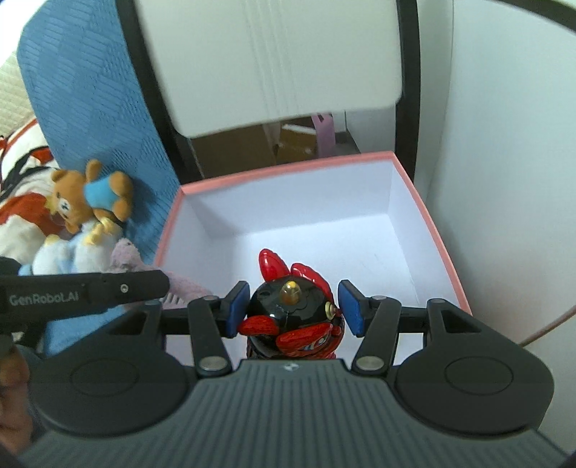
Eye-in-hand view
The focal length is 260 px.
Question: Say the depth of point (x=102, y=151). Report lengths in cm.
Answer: Approximately 39.1 cm

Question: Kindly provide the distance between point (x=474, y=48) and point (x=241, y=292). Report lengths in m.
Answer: Approximately 0.357 m

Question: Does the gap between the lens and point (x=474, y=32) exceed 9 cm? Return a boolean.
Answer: True

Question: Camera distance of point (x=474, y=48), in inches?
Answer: Approximately 8.3 in

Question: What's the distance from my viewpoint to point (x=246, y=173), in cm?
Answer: Approximately 34.8 cm

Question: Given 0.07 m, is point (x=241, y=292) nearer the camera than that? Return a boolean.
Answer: False

